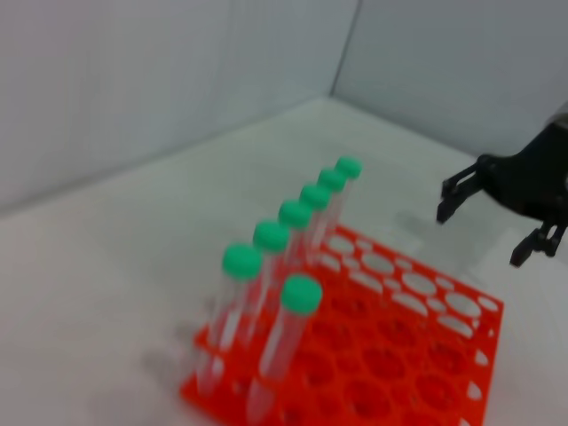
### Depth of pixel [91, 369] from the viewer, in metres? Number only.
0.343

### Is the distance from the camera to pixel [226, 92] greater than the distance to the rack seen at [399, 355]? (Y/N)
Y.

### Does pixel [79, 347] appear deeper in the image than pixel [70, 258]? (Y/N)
N.

